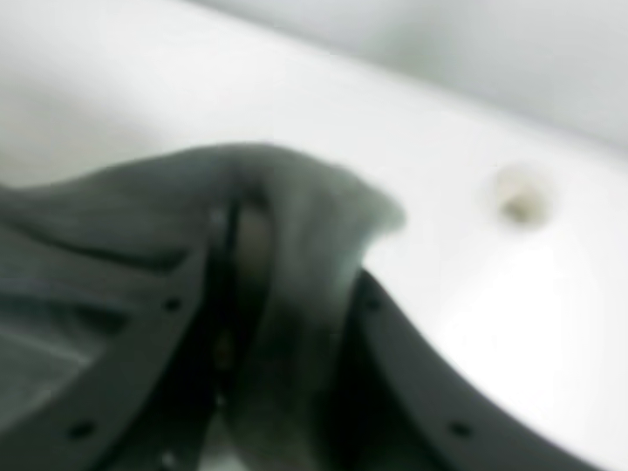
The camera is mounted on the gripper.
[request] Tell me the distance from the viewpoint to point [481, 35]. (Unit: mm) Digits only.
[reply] 510
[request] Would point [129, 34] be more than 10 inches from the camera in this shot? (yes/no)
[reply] Yes
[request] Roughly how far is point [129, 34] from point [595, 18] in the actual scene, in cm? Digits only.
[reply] 45.2
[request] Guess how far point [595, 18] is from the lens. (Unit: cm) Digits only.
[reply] 46.5
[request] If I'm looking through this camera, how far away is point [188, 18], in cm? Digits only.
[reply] 51.8
